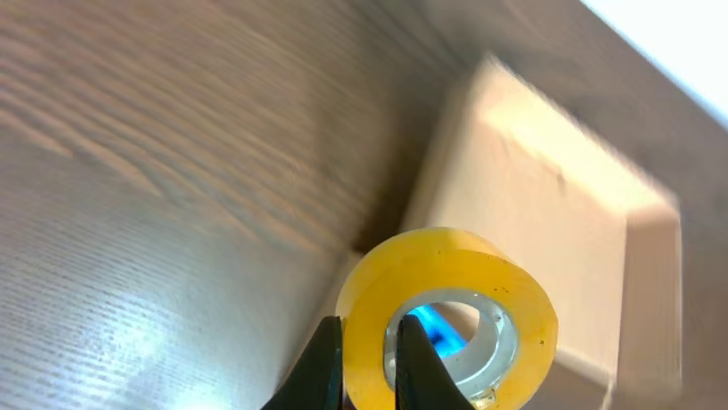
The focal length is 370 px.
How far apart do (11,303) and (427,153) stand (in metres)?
0.311

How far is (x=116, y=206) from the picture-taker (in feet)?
0.819

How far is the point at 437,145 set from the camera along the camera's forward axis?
0.322 metres

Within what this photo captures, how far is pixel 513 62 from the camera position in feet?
1.136

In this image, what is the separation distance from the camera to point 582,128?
372mm

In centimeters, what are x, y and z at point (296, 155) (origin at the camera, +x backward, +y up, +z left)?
(-28.6, 3.9, 5.5)

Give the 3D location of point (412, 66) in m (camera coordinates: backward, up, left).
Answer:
(-0.315, 0.119, -0.039)

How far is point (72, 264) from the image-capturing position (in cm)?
24.2

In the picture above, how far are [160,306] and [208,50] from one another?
18.6 cm

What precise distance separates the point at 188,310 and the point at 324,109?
181mm

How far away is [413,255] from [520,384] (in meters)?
0.045

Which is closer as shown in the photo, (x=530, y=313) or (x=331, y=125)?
(x=530, y=313)

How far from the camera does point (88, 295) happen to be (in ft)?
0.805

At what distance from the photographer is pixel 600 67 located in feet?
1.242

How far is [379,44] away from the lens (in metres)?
0.306

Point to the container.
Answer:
[546, 216]

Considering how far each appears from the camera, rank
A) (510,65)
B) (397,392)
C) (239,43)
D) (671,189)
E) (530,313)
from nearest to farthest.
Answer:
(397,392) → (530,313) → (239,43) → (510,65) → (671,189)

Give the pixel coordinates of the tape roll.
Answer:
(449, 313)

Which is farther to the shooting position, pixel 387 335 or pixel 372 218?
pixel 372 218
